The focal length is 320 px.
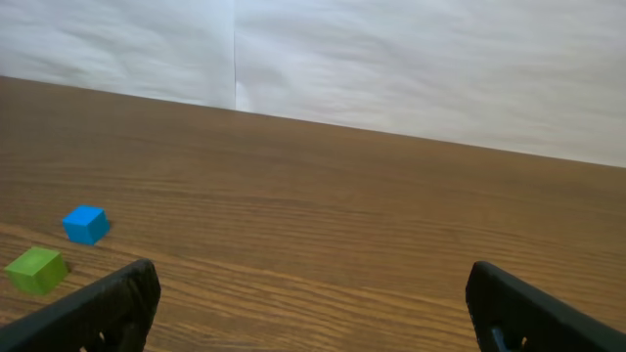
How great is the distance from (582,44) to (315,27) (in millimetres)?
423

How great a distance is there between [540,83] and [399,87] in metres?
0.23

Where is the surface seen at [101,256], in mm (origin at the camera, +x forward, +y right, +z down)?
(310, -205, 76)

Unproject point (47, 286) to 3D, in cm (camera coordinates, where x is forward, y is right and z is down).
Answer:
(26.7, -22.2, 9.0)

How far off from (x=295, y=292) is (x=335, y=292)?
37 mm

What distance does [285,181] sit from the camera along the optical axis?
17.85 inches

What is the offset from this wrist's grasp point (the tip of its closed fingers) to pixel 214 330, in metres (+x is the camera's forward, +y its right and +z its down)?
(0.159, -0.079, 0.093)

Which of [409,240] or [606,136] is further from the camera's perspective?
[606,136]

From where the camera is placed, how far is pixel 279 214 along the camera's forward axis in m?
0.39

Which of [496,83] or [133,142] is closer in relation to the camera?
[133,142]

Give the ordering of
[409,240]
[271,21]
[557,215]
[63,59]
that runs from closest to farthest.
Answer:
[409,240]
[557,215]
[271,21]
[63,59]

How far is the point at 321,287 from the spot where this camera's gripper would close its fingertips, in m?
0.22

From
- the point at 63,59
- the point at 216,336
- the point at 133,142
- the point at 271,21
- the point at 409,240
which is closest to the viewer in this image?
the point at 216,336

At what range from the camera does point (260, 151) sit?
0.52 meters

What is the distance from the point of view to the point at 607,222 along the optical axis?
0.44 metres

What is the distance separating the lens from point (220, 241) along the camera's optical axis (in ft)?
1.13

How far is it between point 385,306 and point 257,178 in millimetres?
244

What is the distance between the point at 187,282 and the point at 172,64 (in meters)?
0.48

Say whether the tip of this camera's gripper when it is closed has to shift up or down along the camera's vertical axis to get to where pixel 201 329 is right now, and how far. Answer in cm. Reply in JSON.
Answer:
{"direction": "down", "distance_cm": 9.1}

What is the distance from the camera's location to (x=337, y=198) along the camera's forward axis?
0.43 m

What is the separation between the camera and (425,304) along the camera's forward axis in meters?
0.30

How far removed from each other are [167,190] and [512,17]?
0.57m

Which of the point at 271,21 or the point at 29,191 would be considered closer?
the point at 29,191

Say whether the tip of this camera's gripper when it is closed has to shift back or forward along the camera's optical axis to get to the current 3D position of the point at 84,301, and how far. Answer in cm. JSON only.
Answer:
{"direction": "back", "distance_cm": 2.6}

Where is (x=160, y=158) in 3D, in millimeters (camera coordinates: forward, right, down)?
(471, -222, -30)

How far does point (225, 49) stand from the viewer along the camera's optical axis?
0.59 m

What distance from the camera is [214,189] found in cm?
42.2
